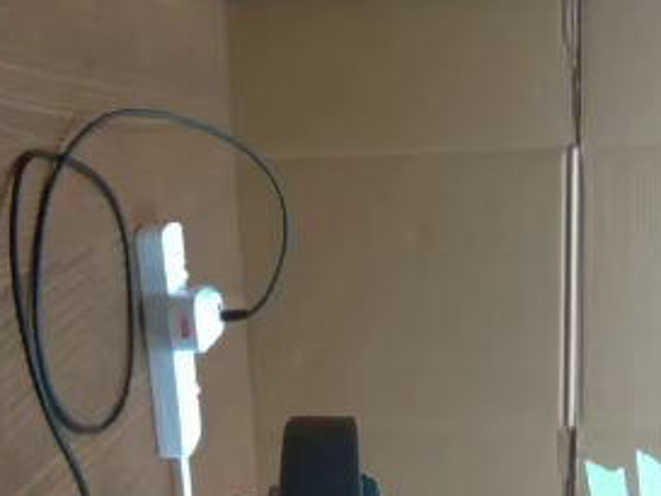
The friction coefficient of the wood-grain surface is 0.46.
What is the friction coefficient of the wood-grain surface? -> The friction coefficient of the wood-grain surface is 0.46.
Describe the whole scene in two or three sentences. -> A white power strip lies on a brown wood-grain surface, with a white plug in it and a black cable looping away. Plain brown cardboard fills the right side of the view, with a seam running through it. A dark part of the gripper shows at the bottom edge, and there are pale teal patches in the bottom right corner.
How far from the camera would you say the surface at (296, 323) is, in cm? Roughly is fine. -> 106
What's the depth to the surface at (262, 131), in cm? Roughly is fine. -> 101
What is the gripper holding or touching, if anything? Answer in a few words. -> Nothing that can be seen
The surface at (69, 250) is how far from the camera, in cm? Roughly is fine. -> 52
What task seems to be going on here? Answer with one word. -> Plugging
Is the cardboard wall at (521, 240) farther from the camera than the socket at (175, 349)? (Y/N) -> Y
